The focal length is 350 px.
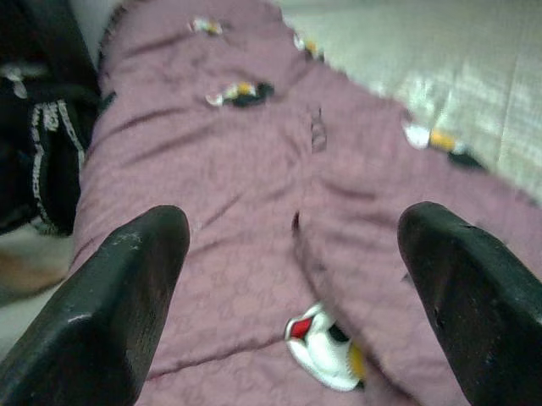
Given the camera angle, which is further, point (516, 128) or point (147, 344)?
point (516, 128)

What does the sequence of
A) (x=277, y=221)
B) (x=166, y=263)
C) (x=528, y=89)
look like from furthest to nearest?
(x=528, y=89) → (x=277, y=221) → (x=166, y=263)

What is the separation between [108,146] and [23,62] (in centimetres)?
52.8

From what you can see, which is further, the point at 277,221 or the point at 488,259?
the point at 277,221

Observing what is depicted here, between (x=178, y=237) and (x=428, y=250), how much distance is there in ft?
0.217

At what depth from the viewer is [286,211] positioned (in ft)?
1.134

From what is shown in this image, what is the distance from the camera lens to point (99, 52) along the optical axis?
1.133 metres

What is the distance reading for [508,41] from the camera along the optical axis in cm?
84.6

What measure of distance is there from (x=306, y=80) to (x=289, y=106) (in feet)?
0.430

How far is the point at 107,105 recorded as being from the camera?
2.104ft

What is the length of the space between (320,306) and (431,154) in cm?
27.7

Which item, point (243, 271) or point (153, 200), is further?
point (153, 200)

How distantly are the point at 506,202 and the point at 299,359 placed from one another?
269 millimetres

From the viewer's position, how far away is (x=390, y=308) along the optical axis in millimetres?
217

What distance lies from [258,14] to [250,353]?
1015 mm

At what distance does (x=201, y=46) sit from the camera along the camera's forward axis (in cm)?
82.9

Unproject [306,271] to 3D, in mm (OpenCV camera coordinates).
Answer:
(27, 55, 275)

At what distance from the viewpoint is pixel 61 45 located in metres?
0.902

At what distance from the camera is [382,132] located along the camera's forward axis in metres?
0.471

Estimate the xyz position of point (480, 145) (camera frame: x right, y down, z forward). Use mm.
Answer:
(295, -80, 486)

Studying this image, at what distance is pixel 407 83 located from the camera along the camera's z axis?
0.675 metres

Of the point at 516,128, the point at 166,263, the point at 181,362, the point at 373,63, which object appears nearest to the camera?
the point at 166,263

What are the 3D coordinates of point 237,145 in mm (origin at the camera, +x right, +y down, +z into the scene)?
(-47, -76, 464)
